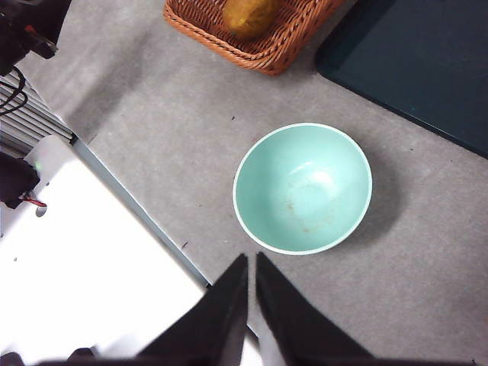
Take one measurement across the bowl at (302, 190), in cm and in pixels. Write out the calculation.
True size ≈ 12.0 cm
Edges: (233, 188), (371, 188)
Size in the image = 371 - 233 = 138 px
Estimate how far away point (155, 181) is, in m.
0.41
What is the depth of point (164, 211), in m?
0.40
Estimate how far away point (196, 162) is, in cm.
40.6
